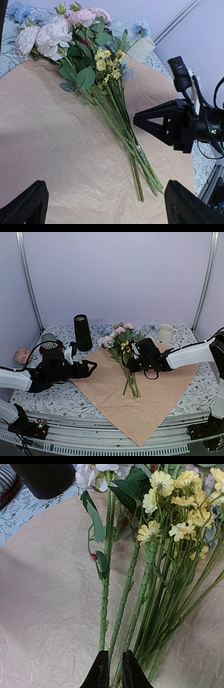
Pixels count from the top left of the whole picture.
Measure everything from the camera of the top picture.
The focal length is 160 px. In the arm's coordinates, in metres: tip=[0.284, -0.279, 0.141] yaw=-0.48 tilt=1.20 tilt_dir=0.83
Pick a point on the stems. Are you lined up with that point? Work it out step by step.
Stems: at (132, 140)
Where the gripper would land if lowered straight down: (50, 200)
Error right in the image ~ 0.137 m
Error up in the image ~ 0.127 m
Image right, in the arm's axes = (cos(yaw), sin(yaw)) = (cos(-0.48), sin(-0.48)) = (0.887, -0.462)
Image up, in the arm's axes = (-sin(yaw), cos(yaw)) = (0.462, 0.887)
Move = error right * image right + error up * image up = 0.137 * (0.887, -0.462) + 0.127 * (0.462, 0.887) = (0.180, 0.049) m
New position = tip + move = (0.284, -0.279) + (0.180, 0.049) = (0.464, -0.230) m
Distance to move = sqrt(0.180**2 + 0.049**2) = 0.187 m
Lined up (within 0.02 m)? 0.187 >= 0.02, so no
